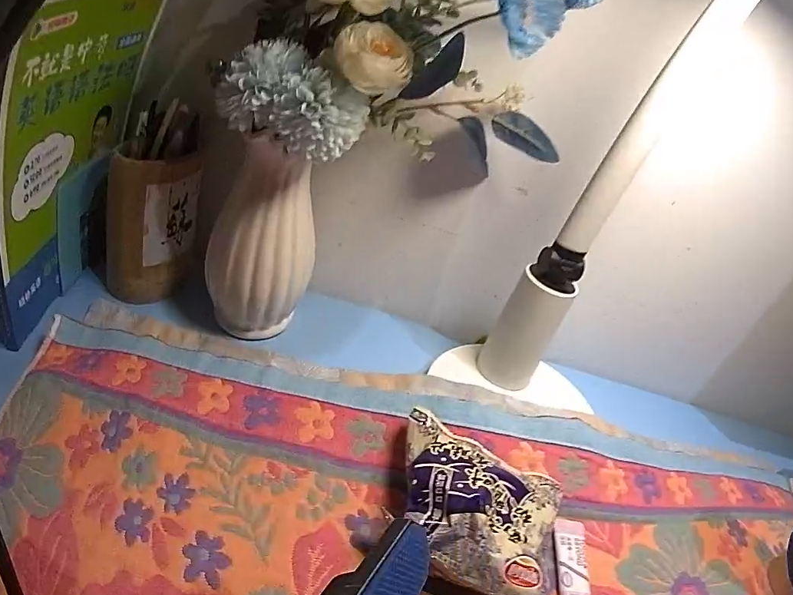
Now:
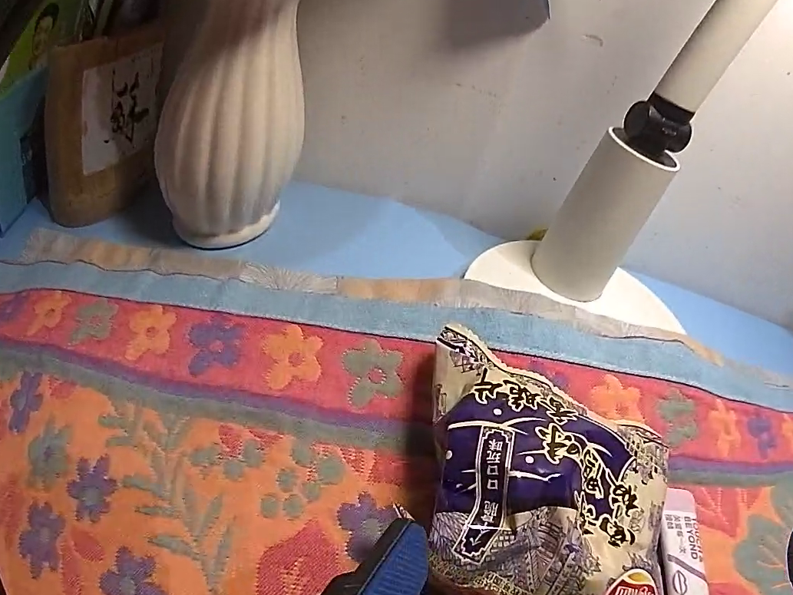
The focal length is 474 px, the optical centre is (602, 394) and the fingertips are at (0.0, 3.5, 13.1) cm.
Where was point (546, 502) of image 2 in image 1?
[469, 510]
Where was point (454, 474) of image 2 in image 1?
[416, 492]
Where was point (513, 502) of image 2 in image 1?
[449, 508]
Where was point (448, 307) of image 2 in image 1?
[416, 394]
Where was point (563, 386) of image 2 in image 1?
[490, 448]
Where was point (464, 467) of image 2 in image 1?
[423, 489]
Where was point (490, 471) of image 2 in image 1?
[437, 491]
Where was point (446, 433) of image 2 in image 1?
[412, 470]
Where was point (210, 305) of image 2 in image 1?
[256, 383]
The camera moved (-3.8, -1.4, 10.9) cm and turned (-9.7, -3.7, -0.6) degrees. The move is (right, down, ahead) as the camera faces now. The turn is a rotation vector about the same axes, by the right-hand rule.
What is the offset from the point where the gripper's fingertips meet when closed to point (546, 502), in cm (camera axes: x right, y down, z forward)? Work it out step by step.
Match in image 1: (469, 510)
Lens distortion: too large to triangulate
Depth by eye ≈ 14.3 cm
Right of the camera = (x - centre x) * depth / focal length = (546 - 602) * 14.3 / 474 = -1.7 cm
Down from the camera = (y - centre y) * depth / focal length = (502 - 394) * 14.3 / 474 = 3.3 cm
From the fingertips = (right, down, depth) - fingertips = (-1.7, 3.3, 14.3) - (0.0, 3.5, 13.1) = (-1.7, -0.2, 1.2) cm
Between the fingers? maybe
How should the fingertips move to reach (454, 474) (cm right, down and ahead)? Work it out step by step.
Match in image 1: (416, 492)
Lens distortion: too large to triangulate
Depth by eye ≈ 14.3 cm
Right of the camera ≈ -4.7 cm
Down from the camera ≈ 2.5 cm
From the fingertips = (right, down, depth) - fingertips = (-4.7, 2.5, 14.3) - (0.0, 3.5, 13.1) = (-4.7, -1.0, 1.2) cm
Between the fingers? no
